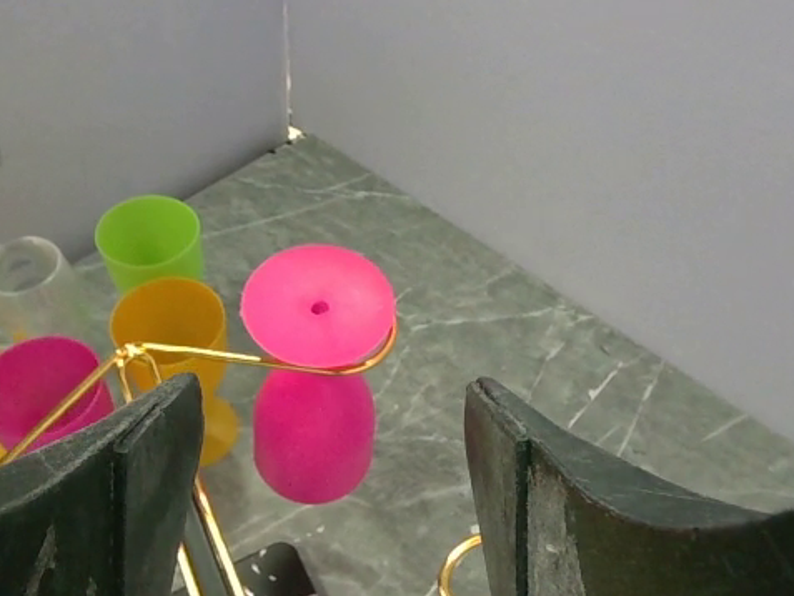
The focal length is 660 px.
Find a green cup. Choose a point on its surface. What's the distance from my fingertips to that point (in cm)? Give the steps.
Where the fingertips would meet: pixel (345, 382), depth: about 14.9 cm
Green cup: pixel (148, 237), depth: about 57.3 cm
Forward = object depth - fingertip depth = 57.3 - 14.9 = 42.4 cm
Right of the fingertips: about -18.1 cm
Down from the fingertips: about -7.9 cm
Total distance = sqrt(forward^2 + right^2 + down^2) = sqrt(42.4^2 + (-18.1)^2 + (-7.9)^2) = 46.8 cm
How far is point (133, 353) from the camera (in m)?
0.31
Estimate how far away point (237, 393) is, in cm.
63.4
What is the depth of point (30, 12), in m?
0.57
